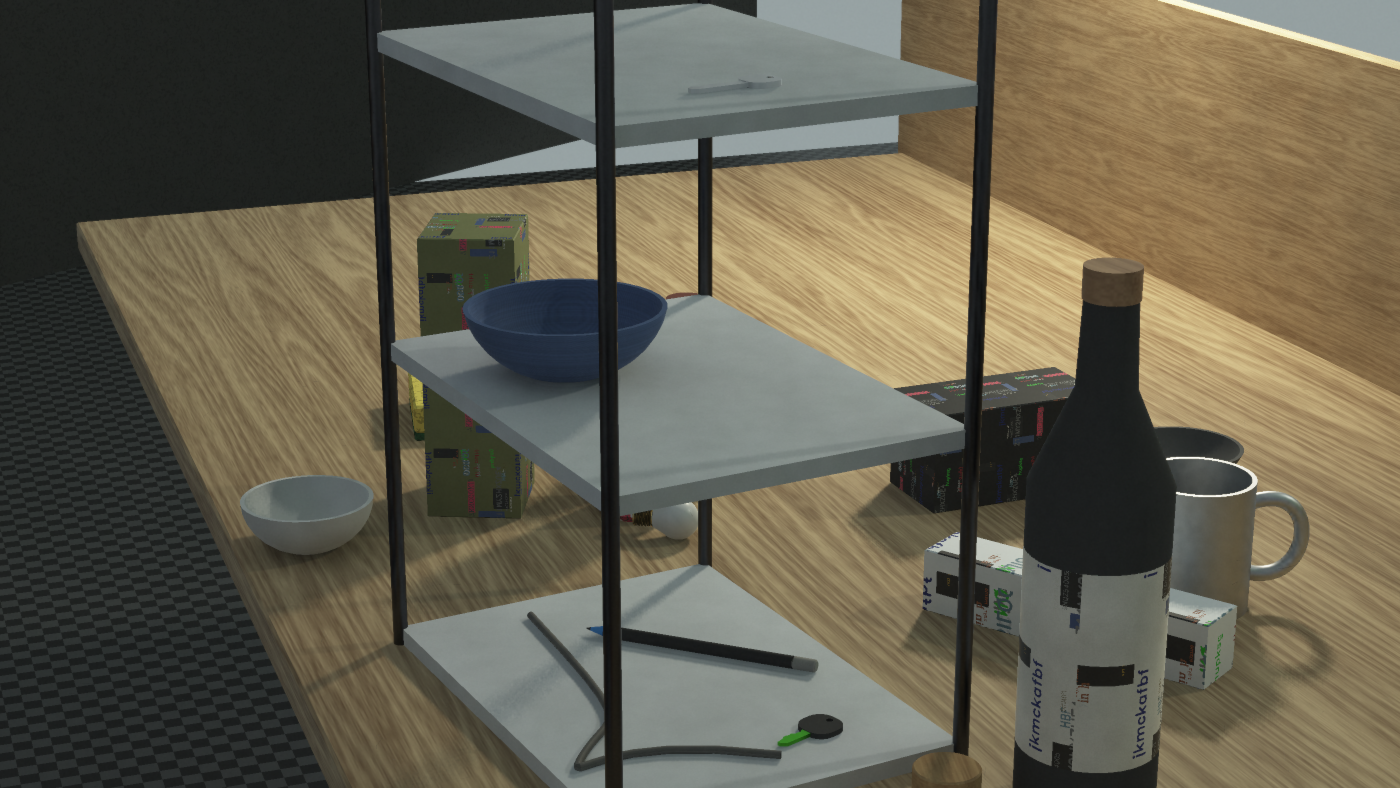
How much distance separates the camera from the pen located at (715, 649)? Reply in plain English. Along the camera's viewing axis, the pen located at (715, 649) is 1.43 m out.
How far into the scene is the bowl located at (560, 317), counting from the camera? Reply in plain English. Along the camera's viewing axis, the bowl located at (560, 317) is 1.40 m out.
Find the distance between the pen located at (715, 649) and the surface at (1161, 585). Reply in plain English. Between the pen located at (715, 649) and the surface at (1161, 585), the distance is 0.32 m.
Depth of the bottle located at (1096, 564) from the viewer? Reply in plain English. The range from the camera to the bottle located at (1096, 564) is 1.19 m.
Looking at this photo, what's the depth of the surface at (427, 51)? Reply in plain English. From the lens, the surface at (427, 51) is about 1.30 m away.
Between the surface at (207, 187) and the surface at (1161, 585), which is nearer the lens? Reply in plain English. Measured from the camera, the closer of the surface at (1161, 585) and the surface at (207, 187) is the surface at (1161, 585).
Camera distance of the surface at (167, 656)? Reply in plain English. Seen from the camera, the surface at (167, 656) lies at a depth of 3.36 m.
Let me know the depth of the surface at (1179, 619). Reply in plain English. The z-distance from the camera to the surface at (1179, 619) is 1.41 m.
